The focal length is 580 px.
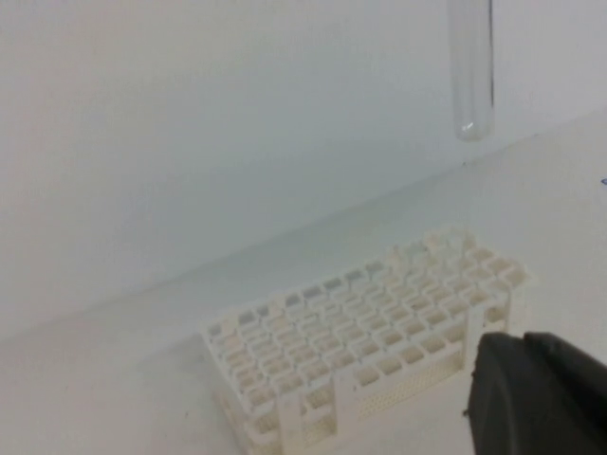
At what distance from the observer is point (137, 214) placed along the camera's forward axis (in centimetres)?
55.7

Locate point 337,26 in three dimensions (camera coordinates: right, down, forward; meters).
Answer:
(0.030, -0.201, 0.560)

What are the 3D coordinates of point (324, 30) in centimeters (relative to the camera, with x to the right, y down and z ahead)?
(1.8, -19.5, 55.7)

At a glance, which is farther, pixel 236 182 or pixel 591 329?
pixel 236 182

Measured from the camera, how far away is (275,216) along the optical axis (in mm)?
625

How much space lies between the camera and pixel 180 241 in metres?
0.589

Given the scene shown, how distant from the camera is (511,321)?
434 mm

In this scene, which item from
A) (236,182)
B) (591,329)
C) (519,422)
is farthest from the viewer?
(236,182)

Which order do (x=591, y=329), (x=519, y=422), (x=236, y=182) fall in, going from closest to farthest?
(x=519, y=422) < (x=591, y=329) < (x=236, y=182)

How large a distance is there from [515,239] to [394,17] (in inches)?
9.86

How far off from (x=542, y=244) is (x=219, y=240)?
31.8 cm

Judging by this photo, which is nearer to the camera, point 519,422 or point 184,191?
point 519,422

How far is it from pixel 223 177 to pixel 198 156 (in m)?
0.034

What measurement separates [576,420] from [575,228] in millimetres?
517

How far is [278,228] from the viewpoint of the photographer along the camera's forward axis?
0.633 metres

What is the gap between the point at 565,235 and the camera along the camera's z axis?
0.545 meters

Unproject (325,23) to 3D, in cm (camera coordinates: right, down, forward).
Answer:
(1.9, -20.1, 55.4)

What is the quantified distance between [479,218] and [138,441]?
0.385 meters

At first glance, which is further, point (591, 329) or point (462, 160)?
point (462, 160)

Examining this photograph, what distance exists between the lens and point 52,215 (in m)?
0.523

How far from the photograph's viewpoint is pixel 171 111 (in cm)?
52.7

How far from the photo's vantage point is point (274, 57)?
547 millimetres

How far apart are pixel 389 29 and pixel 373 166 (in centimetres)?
14.6
